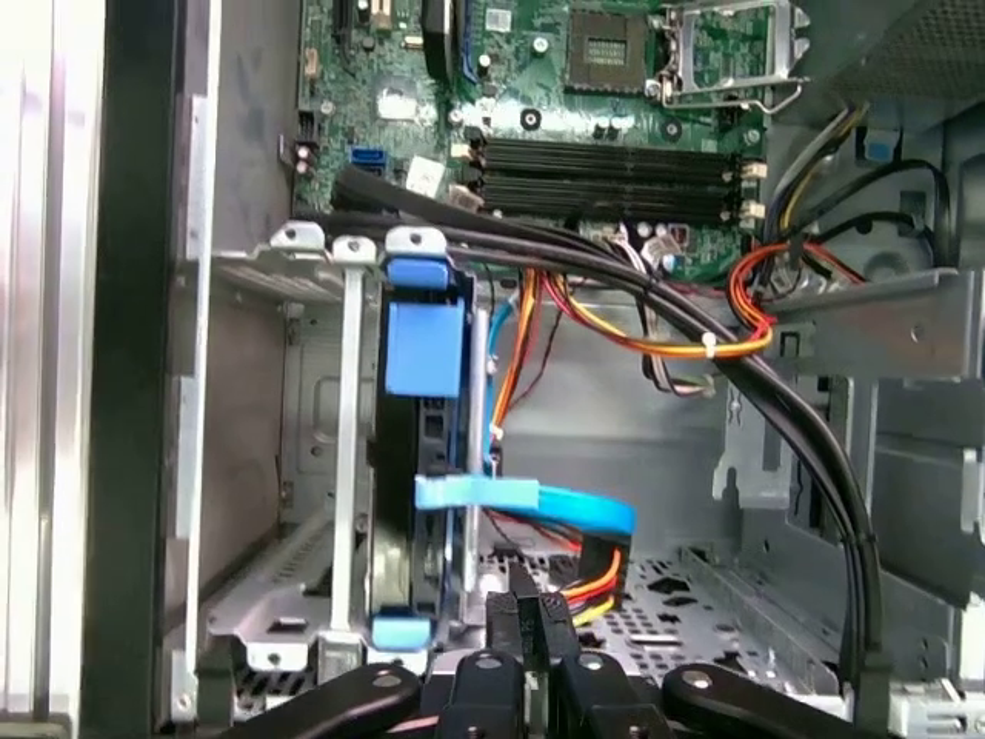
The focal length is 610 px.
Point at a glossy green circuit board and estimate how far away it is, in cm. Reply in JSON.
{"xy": [371, 93], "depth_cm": 31.2}
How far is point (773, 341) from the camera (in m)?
0.304
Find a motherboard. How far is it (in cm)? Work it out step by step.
Location: (517, 108)
Endpoints: (298, 121), (763, 141)
Span in pixels = sqrt((763 - 298)^2 + (141 - 121)^2) = 465 px
Actual span: about 24.1 cm
Depth = focal length * actual span / span in pixels = 610 * 24.1 / 465 = 31.6 cm
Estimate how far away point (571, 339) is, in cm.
33.7
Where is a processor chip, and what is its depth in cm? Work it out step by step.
Location: (607, 42)
Endpoints: (567, 49), (646, 54)
Span in pixels = sqrt((646 - 567)^2 + (54 - 49)^2) = 79 px
Actual span: about 4.1 cm
Depth = focal length * actual span / span in pixels = 610 * 4.1 / 79 = 31.7 cm
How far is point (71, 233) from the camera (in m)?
0.326
